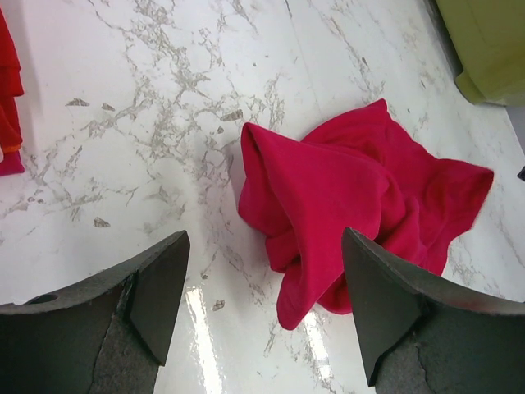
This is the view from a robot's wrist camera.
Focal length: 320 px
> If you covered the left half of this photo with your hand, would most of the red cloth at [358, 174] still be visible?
yes
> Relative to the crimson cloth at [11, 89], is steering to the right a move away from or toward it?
away from
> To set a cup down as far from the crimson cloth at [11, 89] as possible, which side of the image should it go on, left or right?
right
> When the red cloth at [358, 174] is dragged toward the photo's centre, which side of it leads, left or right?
left
